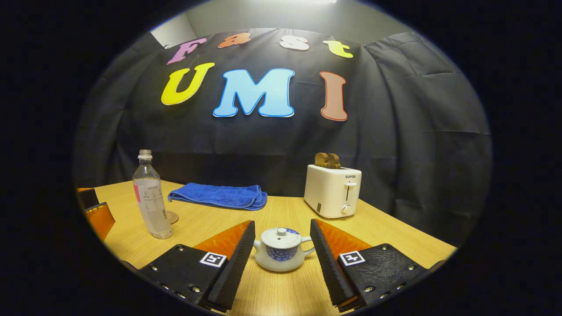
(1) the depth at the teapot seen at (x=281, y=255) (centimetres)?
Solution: About 15.5 cm from the camera.
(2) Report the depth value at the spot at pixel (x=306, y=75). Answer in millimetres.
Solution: I'd say 568 mm.
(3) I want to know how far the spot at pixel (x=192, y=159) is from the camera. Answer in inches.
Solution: Its depth is about 21.2 in.
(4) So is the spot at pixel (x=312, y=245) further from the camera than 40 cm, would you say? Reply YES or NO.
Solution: NO.
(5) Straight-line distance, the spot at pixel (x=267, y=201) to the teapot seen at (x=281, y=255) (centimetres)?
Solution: Approximately 36.2 cm.
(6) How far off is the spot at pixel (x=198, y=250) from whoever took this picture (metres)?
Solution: Somewhere near 0.065 m.
